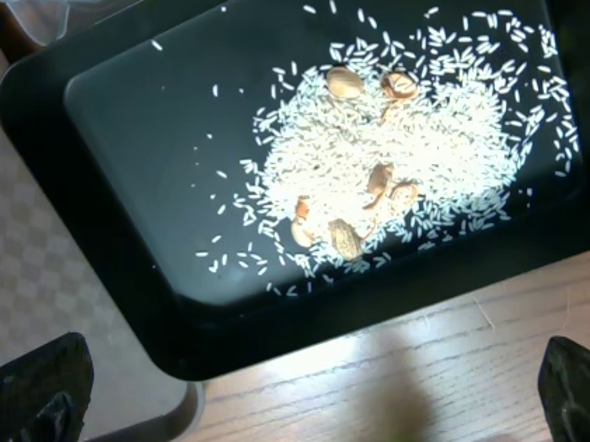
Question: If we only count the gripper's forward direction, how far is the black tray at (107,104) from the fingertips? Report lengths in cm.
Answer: About 17.2 cm, forward only.

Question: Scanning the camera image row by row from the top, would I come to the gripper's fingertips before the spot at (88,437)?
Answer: Yes.

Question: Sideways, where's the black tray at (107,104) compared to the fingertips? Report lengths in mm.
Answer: Maybe 110 mm to the left.

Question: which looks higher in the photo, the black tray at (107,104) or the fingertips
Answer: The black tray at (107,104) is higher in the photo.

